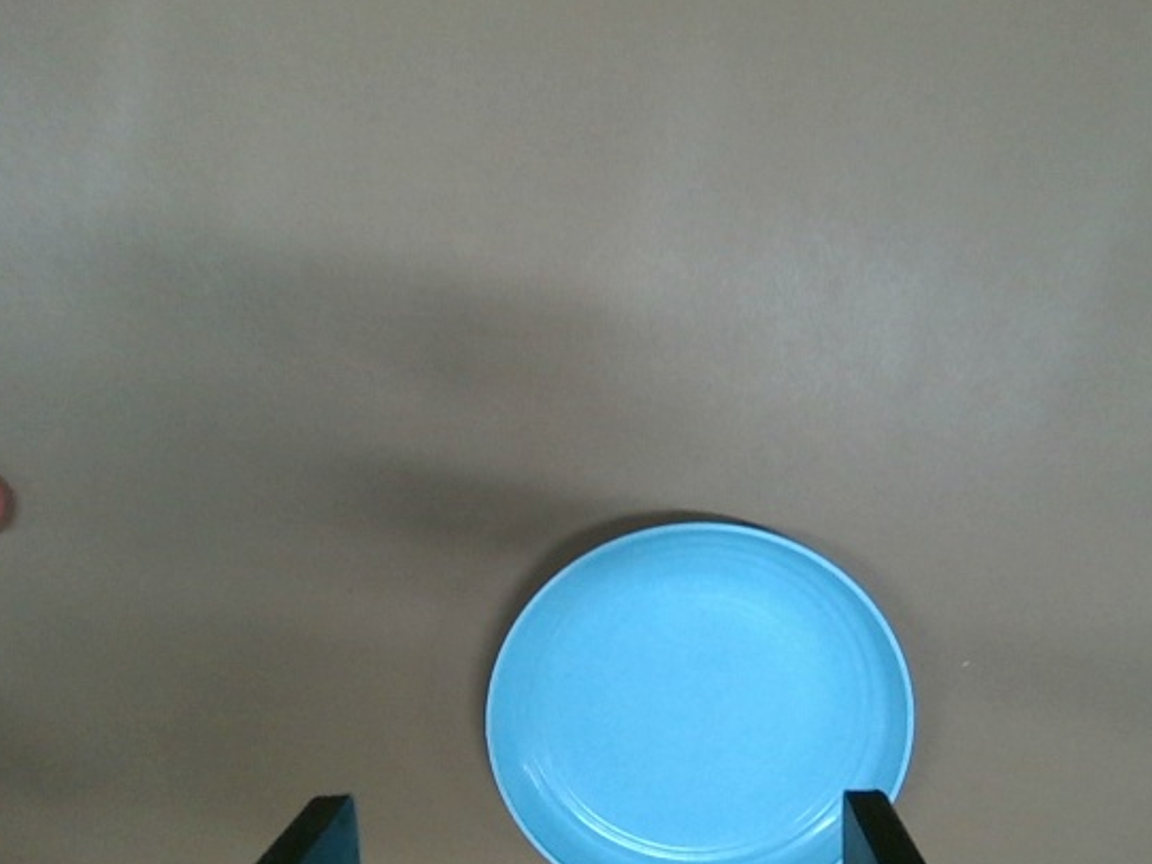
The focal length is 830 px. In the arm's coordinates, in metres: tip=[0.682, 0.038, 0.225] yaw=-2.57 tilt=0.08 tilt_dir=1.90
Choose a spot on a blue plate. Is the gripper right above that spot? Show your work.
Blue plate: pixel (701, 682)
Spot straight below the gripper: (636, 548)
Gap right in the picture: about 0.030 m
Gap up in the picture: about -0.070 m
Picture right, in the arm's axes = (cos(yaw), sin(yaw)) = (cos(-2.57), sin(-2.57)) = (-0.841, -0.541)
Picture up, in the arm's axes = (-sin(yaw), cos(yaw)) = (0.541, -0.841)
Move = gap right * picture right + gap up * picture up = 0.030 * (-0.841, -0.541) + (-0.070) * (0.541, -0.841) = (-0.063, 0.043) m
Goal = tip + move = (0.682, 0.038) + (-0.063, 0.043) = (0.619, 0.081) m
Distance to move = sqrt((-0.063)^2 + 0.043^2) = 0.076 m
Lined up (within 0.02 m)? 0.076 >= 0.02, so no
